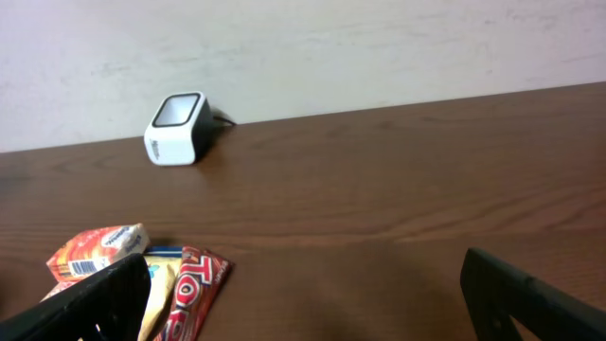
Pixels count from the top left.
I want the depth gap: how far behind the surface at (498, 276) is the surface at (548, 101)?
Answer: roughly 433 millimetres
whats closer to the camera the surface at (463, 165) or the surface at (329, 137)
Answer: the surface at (463, 165)
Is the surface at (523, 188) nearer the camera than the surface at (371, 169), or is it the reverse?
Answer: the surface at (523, 188)
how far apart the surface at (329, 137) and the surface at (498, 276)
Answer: roughly 445 millimetres
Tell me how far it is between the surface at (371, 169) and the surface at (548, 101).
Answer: roughly 351 millimetres
